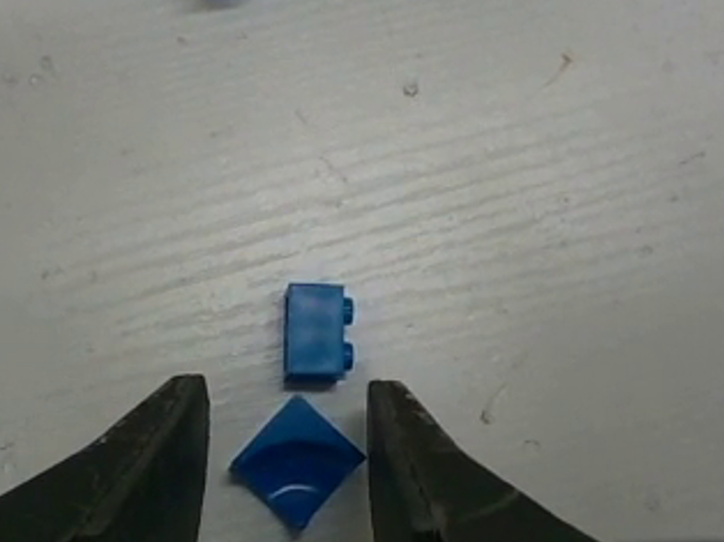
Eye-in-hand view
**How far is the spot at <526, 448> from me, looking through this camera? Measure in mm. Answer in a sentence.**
It's 161 millimetres away.

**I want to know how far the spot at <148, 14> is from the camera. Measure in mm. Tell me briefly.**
171 millimetres from the camera.

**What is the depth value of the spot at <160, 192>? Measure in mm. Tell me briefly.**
Roughly 163 millimetres.

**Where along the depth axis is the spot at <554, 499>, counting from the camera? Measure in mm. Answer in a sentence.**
I'd say 159 millimetres.

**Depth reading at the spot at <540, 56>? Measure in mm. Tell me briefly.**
Somewhere near 182 millimetres.

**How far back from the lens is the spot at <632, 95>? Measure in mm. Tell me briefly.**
183 millimetres from the camera.

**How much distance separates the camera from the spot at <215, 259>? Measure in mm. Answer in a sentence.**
It's about 161 millimetres away.

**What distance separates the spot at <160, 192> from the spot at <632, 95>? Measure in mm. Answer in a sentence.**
I'd say 95 millimetres.

